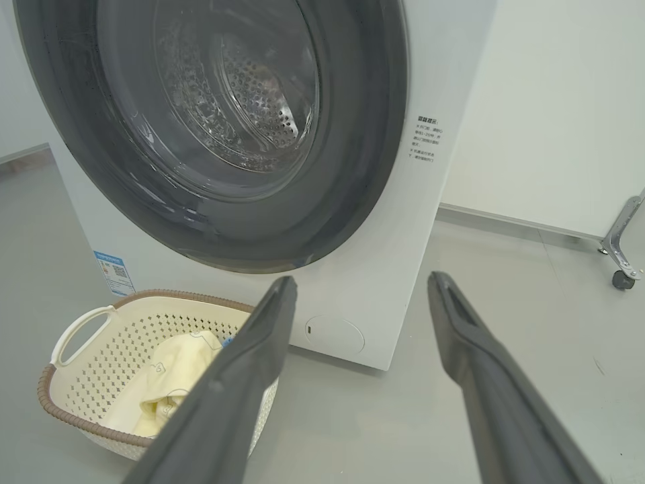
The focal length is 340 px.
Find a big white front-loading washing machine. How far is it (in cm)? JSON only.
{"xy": [258, 115], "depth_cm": 44.2}
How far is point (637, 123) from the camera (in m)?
0.860
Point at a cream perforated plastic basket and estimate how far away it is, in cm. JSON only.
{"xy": [84, 380], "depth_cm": 45.2}
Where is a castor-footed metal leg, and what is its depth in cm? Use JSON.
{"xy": [625, 279], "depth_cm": 93.3}
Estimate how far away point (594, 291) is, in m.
0.920
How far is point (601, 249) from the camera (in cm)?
111.0
